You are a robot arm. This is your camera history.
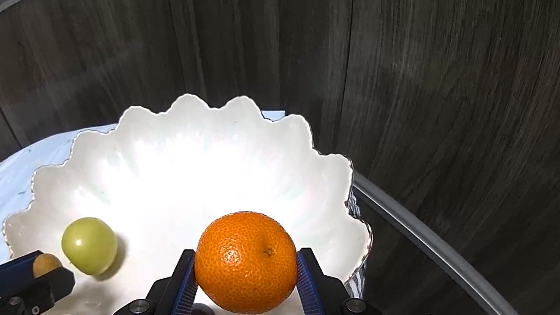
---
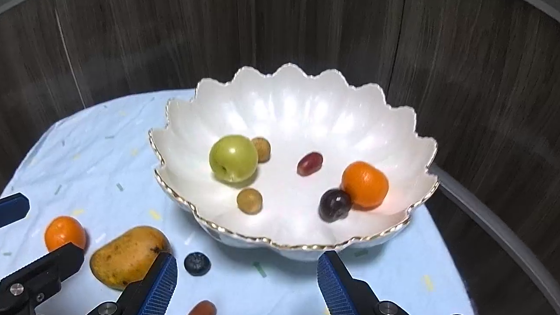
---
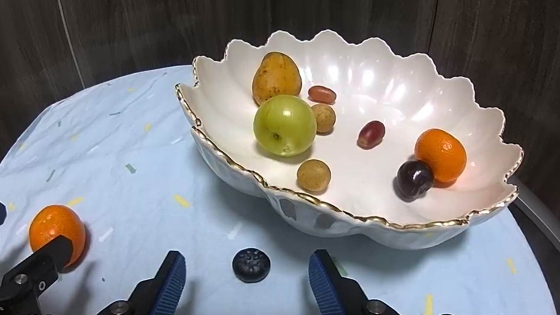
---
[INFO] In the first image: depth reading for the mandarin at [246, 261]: 9.8 cm.
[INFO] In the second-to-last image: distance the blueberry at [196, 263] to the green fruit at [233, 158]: 10.0 cm.
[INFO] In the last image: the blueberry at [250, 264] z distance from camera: 14.6 cm.
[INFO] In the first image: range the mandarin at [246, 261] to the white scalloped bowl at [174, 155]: 19.8 cm.
